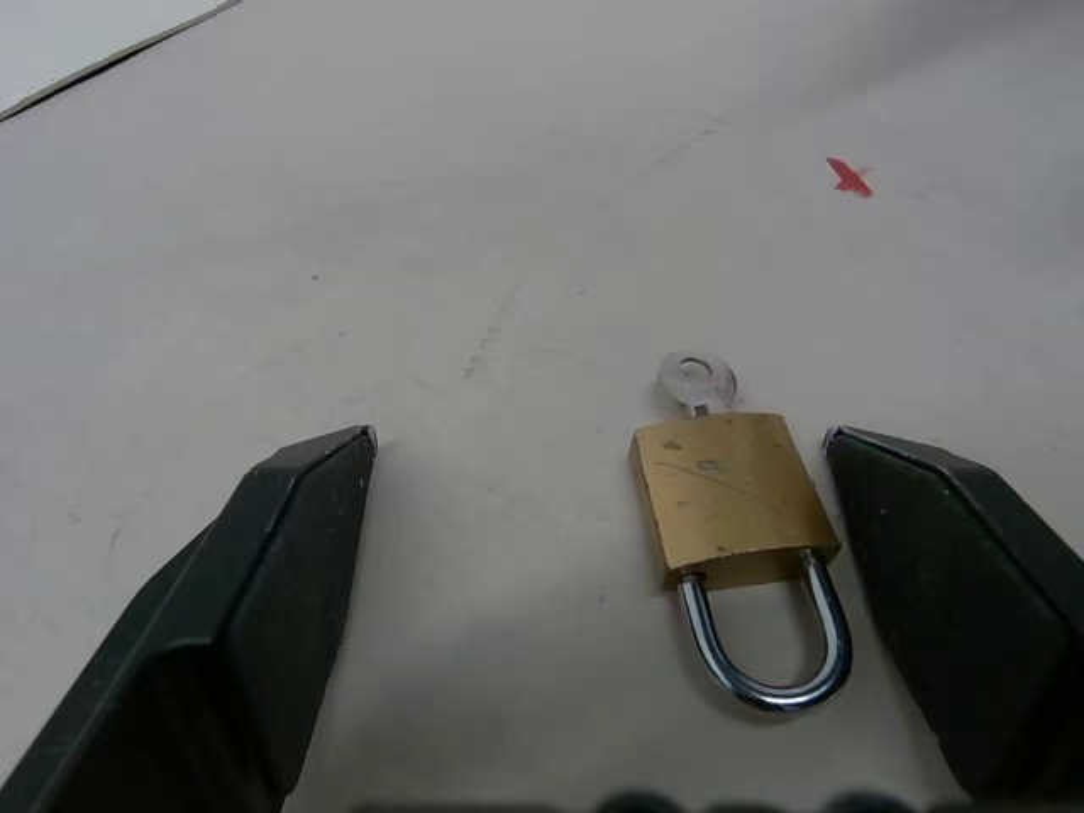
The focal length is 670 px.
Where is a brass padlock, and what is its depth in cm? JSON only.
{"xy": [735, 515], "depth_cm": 8.9}
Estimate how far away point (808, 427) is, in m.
0.11
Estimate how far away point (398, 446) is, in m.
0.11
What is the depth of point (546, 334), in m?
0.12
